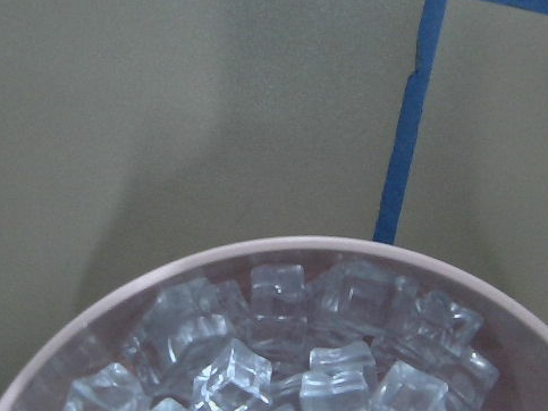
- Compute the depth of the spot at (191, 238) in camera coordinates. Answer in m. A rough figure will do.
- 0.24 m
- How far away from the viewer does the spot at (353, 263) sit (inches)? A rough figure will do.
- 7 in
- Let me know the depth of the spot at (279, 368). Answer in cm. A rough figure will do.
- 20 cm
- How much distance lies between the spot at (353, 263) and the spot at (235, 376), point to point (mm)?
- 58 mm
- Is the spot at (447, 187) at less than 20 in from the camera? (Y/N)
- Y
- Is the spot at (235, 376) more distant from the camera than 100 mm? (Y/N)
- Y
